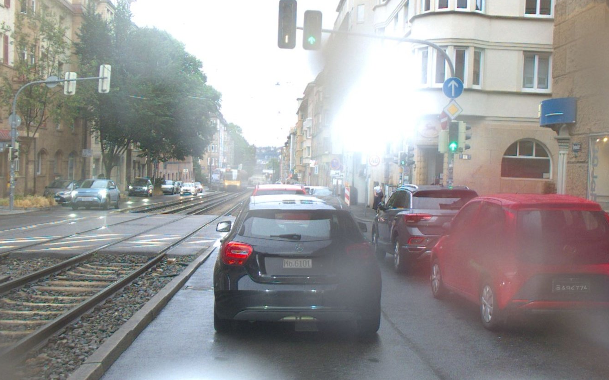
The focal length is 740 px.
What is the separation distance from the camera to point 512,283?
7.93 metres

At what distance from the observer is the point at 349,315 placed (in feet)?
24.0

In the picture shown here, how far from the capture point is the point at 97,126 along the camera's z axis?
55930mm

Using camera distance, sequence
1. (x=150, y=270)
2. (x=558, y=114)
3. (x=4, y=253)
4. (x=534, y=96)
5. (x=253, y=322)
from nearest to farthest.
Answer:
1. (x=253, y=322)
2. (x=150, y=270)
3. (x=4, y=253)
4. (x=558, y=114)
5. (x=534, y=96)

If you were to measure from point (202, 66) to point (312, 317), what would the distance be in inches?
2864

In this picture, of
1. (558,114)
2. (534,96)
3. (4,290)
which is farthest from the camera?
(534,96)

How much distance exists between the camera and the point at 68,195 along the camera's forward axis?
4241 cm

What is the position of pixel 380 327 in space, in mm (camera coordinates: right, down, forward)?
(758, 1304, 7359)

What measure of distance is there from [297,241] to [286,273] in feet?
1.06

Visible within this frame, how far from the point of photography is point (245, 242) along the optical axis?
741cm

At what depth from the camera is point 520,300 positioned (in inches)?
307

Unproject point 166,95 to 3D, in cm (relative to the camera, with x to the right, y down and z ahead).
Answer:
(-1007, -654, 5374)

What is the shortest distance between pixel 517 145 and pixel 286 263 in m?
33.2

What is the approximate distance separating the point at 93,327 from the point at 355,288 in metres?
3.03

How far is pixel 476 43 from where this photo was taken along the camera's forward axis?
3301 centimetres

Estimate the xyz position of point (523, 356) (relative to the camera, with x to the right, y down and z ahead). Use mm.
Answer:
(2125, 1545, 7221)

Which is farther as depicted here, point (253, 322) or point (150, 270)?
point (150, 270)

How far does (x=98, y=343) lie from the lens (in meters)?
7.04

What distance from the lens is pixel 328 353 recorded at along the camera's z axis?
7.23 meters

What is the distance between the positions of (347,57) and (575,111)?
143 ft

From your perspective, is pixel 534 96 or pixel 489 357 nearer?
pixel 489 357

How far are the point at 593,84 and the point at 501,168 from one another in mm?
22393

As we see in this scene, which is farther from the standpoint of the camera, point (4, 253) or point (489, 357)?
point (4, 253)
